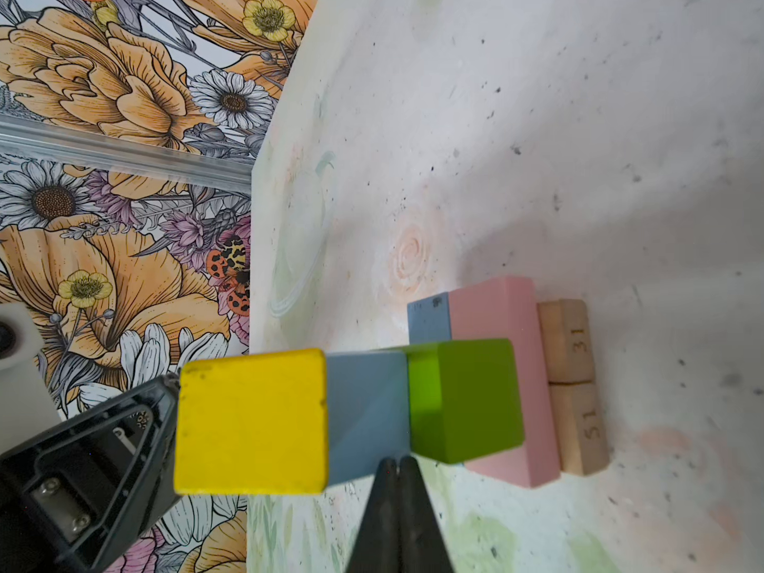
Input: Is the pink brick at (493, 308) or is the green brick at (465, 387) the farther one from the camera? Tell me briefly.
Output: The pink brick sits farther back.
